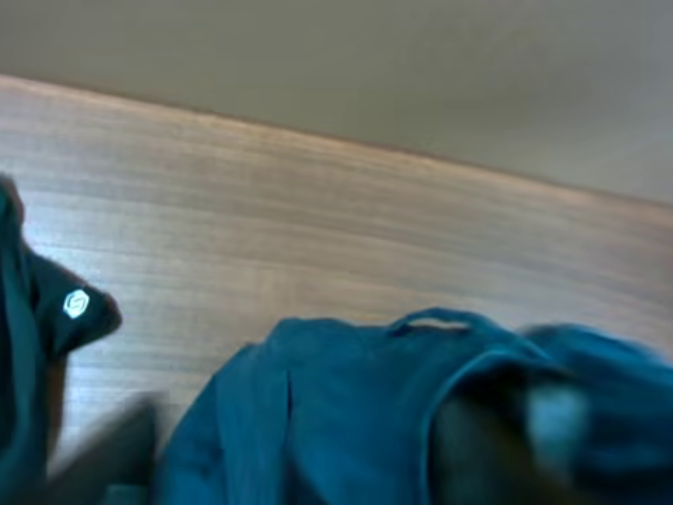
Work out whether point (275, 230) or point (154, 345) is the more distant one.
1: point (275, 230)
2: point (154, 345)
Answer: 1
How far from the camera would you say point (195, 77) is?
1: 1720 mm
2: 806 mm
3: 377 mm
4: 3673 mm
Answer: 3
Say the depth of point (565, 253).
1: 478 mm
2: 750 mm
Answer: 1
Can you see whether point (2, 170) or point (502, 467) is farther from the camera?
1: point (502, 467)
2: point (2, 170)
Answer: 2
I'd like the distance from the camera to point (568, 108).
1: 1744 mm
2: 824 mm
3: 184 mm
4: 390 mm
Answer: 4
